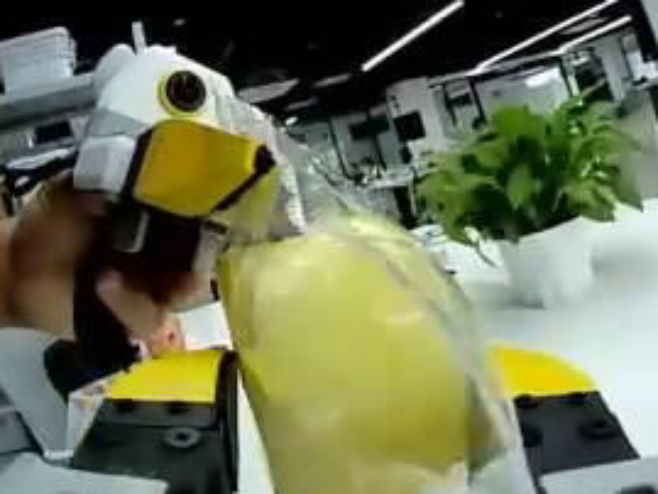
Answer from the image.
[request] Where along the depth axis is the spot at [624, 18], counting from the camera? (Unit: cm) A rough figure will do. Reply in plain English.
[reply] The spot at [624, 18] appears at a camera distance of 458 cm.
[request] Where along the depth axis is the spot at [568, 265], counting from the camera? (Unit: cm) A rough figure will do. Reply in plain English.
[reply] The spot at [568, 265] appears at a camera distance of 74 cm.
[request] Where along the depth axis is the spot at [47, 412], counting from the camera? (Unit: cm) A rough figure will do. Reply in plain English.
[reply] The spot at [47, 412] appears at a camera distance of 123 cm.
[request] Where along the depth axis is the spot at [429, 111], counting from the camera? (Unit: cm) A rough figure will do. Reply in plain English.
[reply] The spot at [429, 111] appears at a camera distance of 514 cm.
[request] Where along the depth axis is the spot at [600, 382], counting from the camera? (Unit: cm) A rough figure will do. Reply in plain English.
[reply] The spot at [600, 382] appears at a camera distance of 50 cm.
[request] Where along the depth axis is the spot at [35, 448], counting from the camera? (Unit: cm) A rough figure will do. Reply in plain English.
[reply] The spot at [35, 448] appears at a camera distance of 224 cm.
